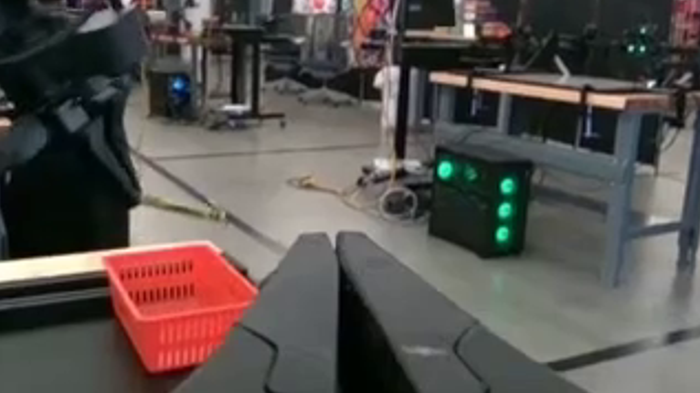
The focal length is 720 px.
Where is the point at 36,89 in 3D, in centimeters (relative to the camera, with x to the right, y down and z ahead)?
(-20.1, -6.8, 43.2)

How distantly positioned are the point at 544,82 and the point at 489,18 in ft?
1.85

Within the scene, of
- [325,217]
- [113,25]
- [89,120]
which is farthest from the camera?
[325,217]

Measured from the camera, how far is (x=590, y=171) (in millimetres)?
3322

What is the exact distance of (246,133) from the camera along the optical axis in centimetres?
542.5

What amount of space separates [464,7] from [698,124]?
3.990ft

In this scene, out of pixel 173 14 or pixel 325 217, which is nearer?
pixel 325 217

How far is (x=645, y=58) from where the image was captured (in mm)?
3425

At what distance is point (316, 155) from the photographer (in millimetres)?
4943

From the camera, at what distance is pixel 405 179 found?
13.092ft

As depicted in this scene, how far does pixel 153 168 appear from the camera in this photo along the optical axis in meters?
4.35

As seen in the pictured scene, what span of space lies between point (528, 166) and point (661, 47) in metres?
0.80

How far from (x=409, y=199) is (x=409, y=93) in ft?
2.10

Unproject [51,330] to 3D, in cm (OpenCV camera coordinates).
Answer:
(-28.1, 12.6, 64.8)

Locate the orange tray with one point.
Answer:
(177,303)

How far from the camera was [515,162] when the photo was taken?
3383 mm

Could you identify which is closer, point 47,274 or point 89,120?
point 89,120

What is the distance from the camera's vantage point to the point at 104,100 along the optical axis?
46.6 centimetres
